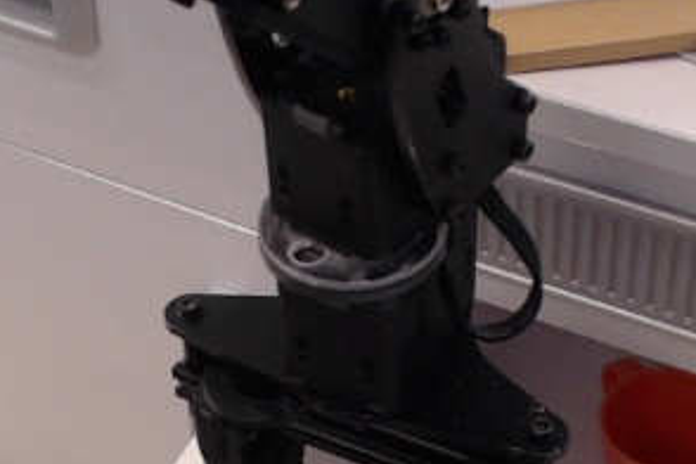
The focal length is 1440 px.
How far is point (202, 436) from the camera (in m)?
0.356
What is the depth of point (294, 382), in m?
0.330
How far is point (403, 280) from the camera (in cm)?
29.1
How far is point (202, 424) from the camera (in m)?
0.353
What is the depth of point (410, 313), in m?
0.310
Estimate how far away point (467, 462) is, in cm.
33.1
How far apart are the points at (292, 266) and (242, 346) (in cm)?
5.2
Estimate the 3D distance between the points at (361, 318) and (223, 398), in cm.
5.9
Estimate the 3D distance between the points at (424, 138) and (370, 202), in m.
0.019
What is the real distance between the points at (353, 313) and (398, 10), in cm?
8.0
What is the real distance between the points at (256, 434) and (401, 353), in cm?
5.6
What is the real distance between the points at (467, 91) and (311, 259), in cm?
4.9
